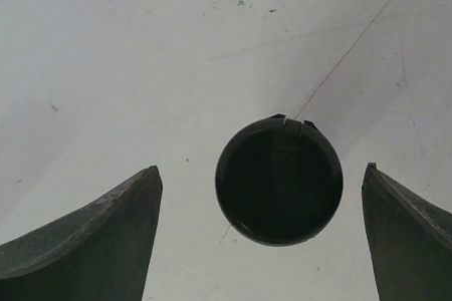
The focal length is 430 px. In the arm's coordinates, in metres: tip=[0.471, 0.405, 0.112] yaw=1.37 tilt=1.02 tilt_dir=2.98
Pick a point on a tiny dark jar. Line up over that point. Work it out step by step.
Tiny dark jar: pixel (280, 179)
Where the gripper would land: (259, 177)
Error right in the image ≈ 0.007 m
Error up in the image ≈ -0.001 m
Image right, in the arm's axes = (cos(yaw), sin(yaw)) = (cos(1.37), sin(1.37)) = (0.199, 0.980)
Image up, in the arm's axes = (-sin(yaw), cos(yaw)) = (-0.980, 0.199)
Move = error right · image right + error up · image up = 0.007 · (0.199, 0.980) + (-0.001) · (-0.980, 0.199) = (0.002, 0.007) m
Target = tip + move = (0.471, 0.405) + (0.002, 0.007) = (0.473, 0.412) m
Distance to move = √(0.002² + 0.007²) = 0.007 m
Lined up before moving (within 0.02 m)? 0.007 < 0.02, so yes
